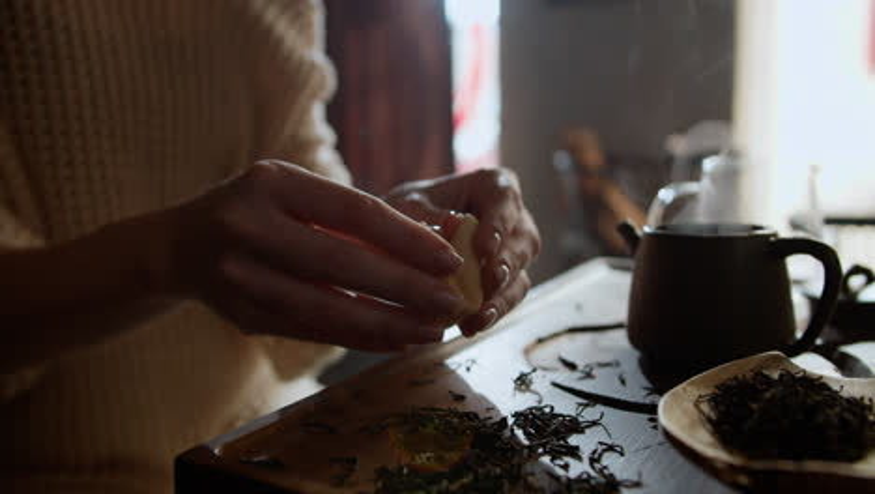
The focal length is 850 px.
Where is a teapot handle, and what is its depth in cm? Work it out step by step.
Location: (827, 285)
Edge pixels: (812, 240), (812, 345)
Size in the image = 345 - 240 = 105 px
True size ≈ 5.8 cm
Distance from the camera = focal length * true size / size in the image = 850 * 5.8 / 105 = 47.0 cm
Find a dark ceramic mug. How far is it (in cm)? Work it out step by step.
Location: (718, 292)
Edge pixels: (631, 296), (838, 289)
Size in the image = sqrt((838 - 631)^2 + (296 - 289)^2) = 207 px
True size ≈ 11.7 cm
Distance from the camera = focal length * true size / size in the image = 850 * 11.7 / 207 = 48.0 cm
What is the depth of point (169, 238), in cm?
43.1
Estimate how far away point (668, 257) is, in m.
0.486
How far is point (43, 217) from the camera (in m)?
0.632
